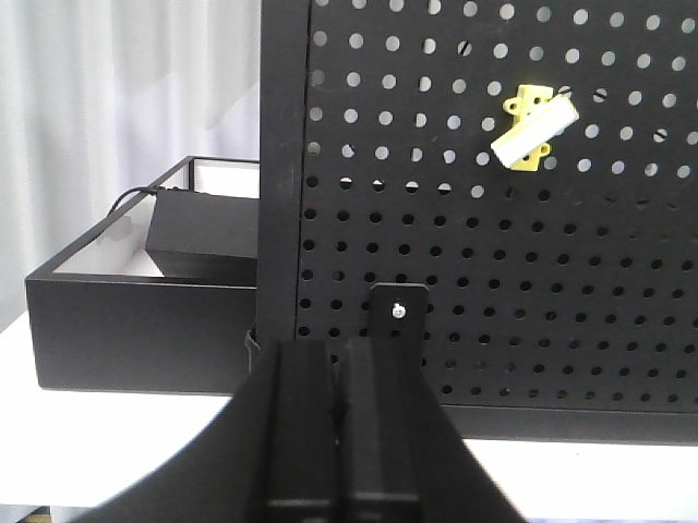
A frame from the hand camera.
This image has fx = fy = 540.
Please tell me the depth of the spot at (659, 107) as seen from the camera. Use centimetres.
Maybe 24.3cm.
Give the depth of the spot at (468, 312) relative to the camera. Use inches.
Around 10.9in.
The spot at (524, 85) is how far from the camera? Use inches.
The camera is 9.4in from the spot at (524, 85).
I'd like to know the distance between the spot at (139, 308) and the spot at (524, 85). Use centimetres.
They're about 23.1cm apart.
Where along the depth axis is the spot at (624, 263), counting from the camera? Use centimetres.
About 27.1cm.
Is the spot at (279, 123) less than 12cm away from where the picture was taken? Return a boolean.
False
